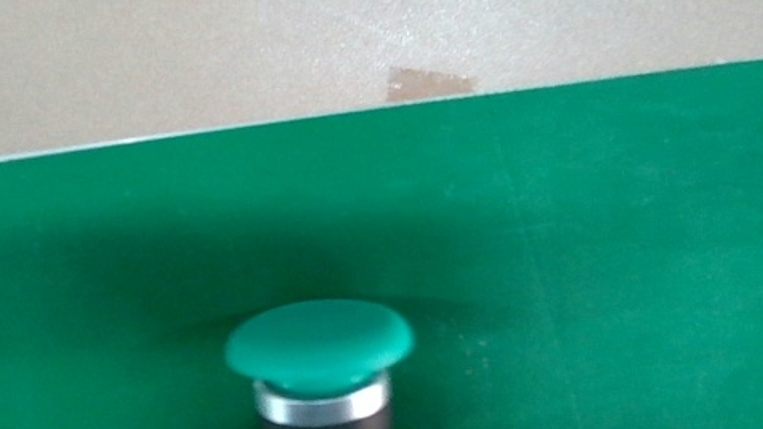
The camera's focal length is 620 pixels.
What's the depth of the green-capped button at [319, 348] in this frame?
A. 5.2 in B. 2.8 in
A
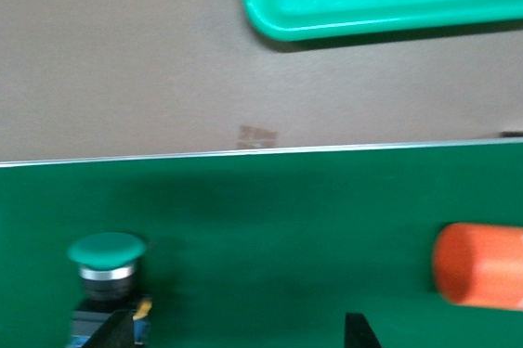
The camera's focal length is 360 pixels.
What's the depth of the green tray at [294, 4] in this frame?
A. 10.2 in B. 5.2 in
A
